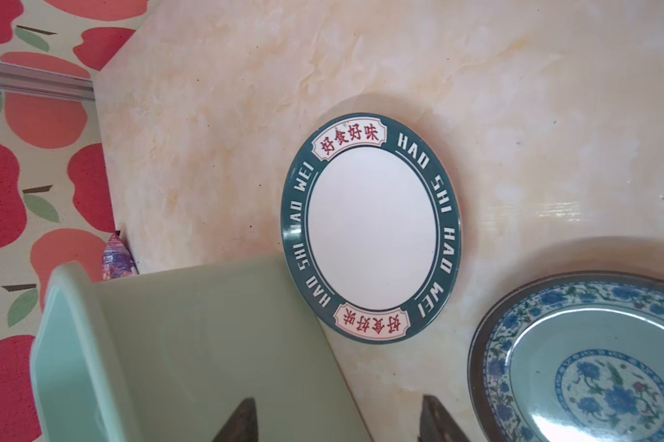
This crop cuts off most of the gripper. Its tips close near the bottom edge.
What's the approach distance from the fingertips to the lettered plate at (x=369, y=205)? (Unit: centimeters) ~20.5 cm
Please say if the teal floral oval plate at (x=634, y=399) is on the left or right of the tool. Right
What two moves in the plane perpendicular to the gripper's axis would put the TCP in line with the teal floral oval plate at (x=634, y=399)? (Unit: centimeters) Right 17.1 cm / down 7.4 cm
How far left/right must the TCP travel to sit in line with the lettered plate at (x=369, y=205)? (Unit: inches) Right 1.1 in
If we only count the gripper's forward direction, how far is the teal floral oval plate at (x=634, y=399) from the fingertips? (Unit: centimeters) ~6.5 cm
